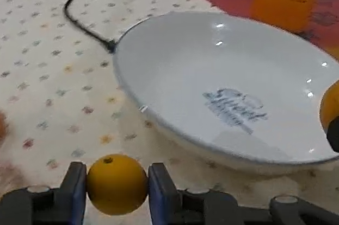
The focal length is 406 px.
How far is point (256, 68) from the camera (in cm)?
36.3
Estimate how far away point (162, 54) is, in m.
0.344
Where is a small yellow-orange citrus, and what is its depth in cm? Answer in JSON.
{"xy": [116, 184], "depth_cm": 13.7}
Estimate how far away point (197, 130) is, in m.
0.284
